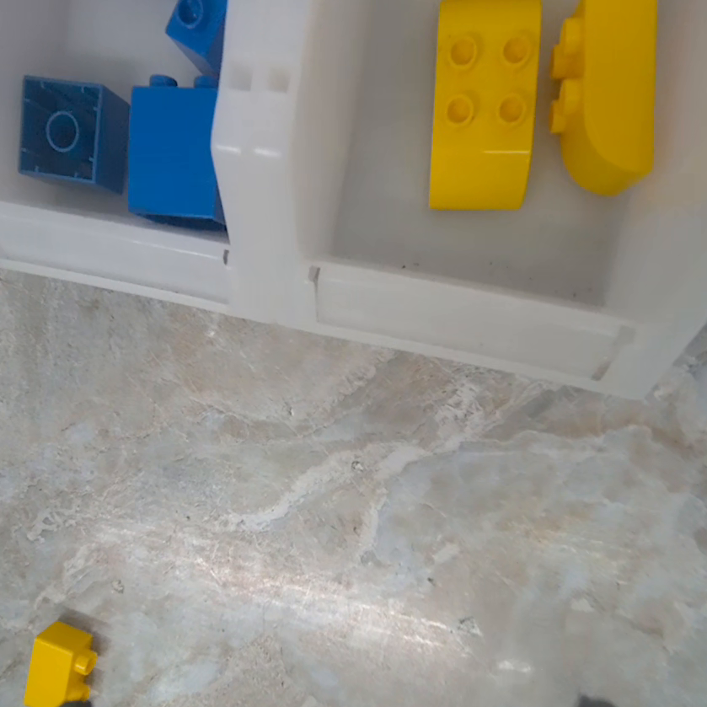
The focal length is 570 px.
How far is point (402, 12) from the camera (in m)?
0.20
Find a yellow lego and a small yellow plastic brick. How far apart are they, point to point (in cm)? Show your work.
Yellow lego: at (487, 70), depth ≈ 17.9 cm
Small yellow plastic brick: at (66, 660), depth ≈ 24.4 cm
Difference in the image plane ≈ 26.0 cm
Depth difference = 24.4 − 17.9 = 6.5 cm
Total distance = √(difference in the image plane² + depth difference²) = √(26.0² + 6.5²) = 26.8 cm
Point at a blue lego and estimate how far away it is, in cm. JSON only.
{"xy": [77, 116], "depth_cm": 20.5}
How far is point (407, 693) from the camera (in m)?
0.23
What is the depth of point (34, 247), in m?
0.20
